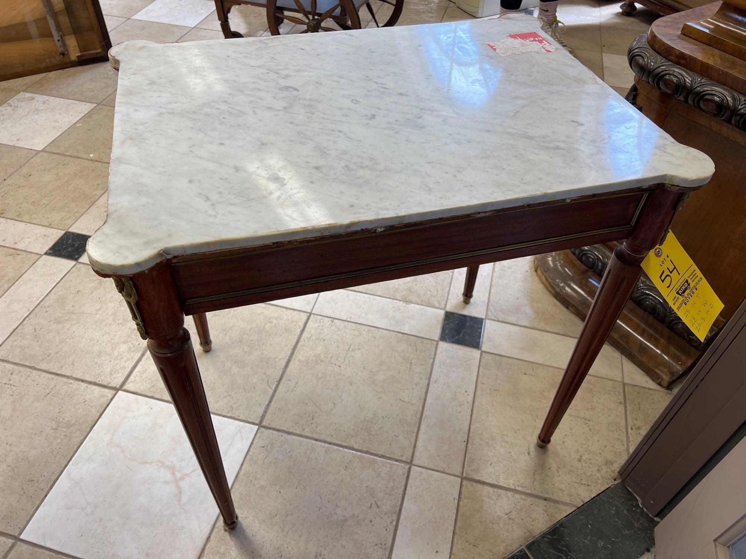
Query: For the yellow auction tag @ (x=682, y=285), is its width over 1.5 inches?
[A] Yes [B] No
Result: [A] Yes
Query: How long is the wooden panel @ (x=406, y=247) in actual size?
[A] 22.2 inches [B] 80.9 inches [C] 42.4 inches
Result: [A] 22.2 inches
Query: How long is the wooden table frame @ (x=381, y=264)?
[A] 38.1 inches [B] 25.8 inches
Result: [B] 25.8 inches
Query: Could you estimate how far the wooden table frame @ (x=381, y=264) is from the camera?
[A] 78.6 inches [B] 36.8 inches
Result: [B] 36.8 inches
